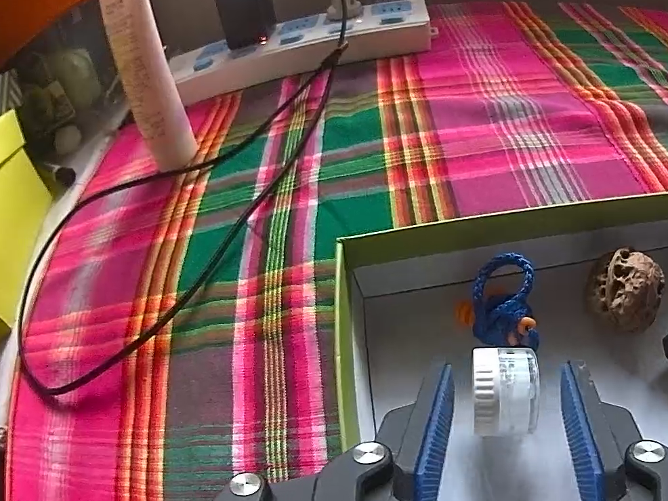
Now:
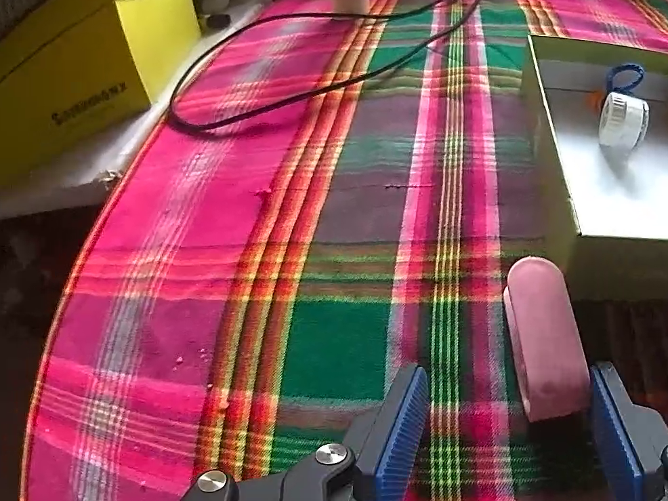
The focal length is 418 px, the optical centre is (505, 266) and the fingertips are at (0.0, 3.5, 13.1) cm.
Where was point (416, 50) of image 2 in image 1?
[233, 235]
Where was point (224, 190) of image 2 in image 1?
out of view
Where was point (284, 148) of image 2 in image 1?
[114, 443]
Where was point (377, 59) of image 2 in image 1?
[189, 262]
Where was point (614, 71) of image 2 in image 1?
[486, 273]
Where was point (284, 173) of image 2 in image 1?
[122, 489]
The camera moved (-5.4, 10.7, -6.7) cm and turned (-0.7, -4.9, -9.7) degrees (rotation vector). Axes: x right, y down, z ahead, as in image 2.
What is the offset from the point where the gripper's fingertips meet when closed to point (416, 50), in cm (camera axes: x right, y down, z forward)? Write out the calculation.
In image 1: (233, 235)
Lens distortion: too large to triangulate
Depth ≈ 23.8 cm
Right of the camera ≈ -5.7 cm
Down from the camera ≈ -13.8 cm
From the fingertips = (right, down, depth) - fingertips = (-5.7, -13.8, 23.8) - (0.0, 3.5, 13.1) = (-5.7, -17.3, 10.7) cm
Between the fingers? no
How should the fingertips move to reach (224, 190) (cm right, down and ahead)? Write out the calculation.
In image 1: out of view, so can't triangulate
Depth ≈ 16.7 cm
Right of the camera ≈ -13.6 cm
Down from the camera ≈ -3.7 cm
From the fingertips = (right, down, depth) - fingertips = (-13.6, -3.7, 16.7) - (0.0, 3.5, 13.1) = (-13.6, -7.2, 3.6) cm
Between the fingers? no
